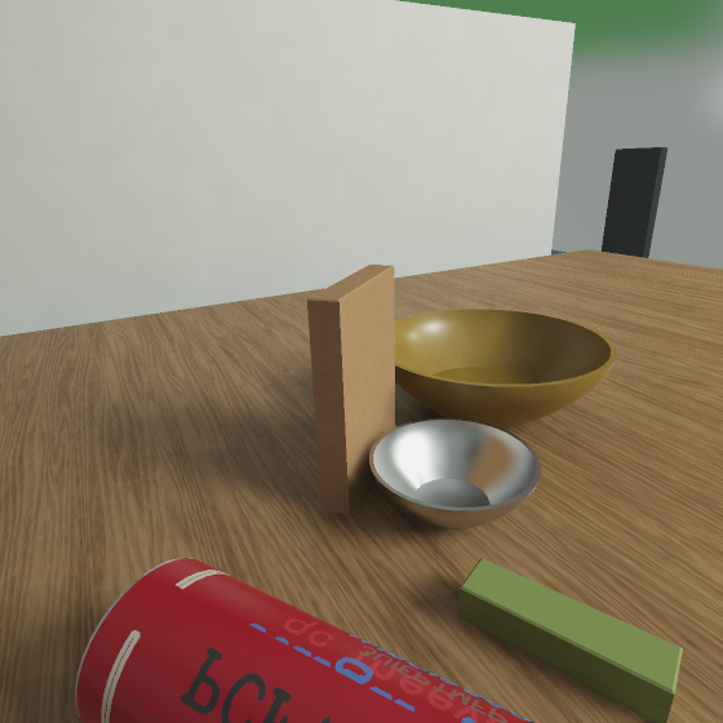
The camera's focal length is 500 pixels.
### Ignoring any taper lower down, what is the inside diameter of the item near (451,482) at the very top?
3.2in

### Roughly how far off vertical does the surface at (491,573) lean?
90 deg

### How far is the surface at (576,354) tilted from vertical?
36 deg

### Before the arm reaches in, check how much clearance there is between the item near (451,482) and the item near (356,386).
0.2in

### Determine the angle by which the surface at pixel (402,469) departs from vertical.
43 deg

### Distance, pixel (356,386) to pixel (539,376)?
7.9in

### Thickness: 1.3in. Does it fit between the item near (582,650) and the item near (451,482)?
no

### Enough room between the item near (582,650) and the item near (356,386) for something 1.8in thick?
yes

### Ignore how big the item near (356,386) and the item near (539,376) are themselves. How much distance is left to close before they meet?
0.2in

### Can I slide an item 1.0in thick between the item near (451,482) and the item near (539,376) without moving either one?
no

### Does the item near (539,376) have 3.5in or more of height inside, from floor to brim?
no

